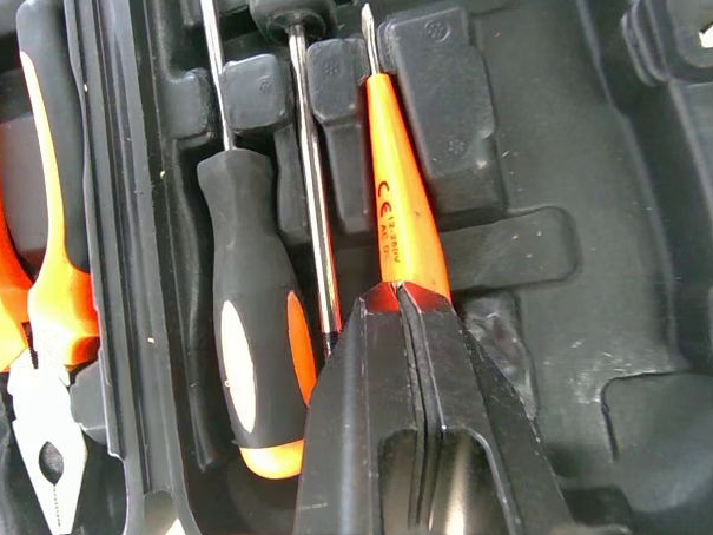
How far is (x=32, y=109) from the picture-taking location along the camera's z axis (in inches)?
5.17

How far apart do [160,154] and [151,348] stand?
0.163 feet

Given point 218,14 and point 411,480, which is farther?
point 218,14

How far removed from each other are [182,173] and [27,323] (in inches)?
2.22

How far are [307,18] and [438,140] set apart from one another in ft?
0.17

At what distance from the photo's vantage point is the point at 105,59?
0.401 ft

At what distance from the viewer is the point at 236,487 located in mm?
110

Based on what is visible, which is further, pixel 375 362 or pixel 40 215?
pixel 40 215

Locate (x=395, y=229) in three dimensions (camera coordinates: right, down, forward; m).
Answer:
(0.009, -0.008, 0.103)

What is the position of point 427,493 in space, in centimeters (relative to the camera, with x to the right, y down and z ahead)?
(1.0, 3.2, 6.4)

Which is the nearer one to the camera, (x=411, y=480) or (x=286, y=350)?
(x=411, y=480)

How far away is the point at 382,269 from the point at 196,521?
69 millimetres

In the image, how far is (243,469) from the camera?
4.39 inches

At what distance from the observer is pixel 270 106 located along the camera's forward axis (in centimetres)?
12.0

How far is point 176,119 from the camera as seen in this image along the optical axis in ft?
0.40

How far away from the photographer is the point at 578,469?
4.42 inches

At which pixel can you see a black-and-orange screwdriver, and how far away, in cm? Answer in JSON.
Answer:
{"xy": [257, 343], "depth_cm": 10.5}

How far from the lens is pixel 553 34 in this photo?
0.12 m
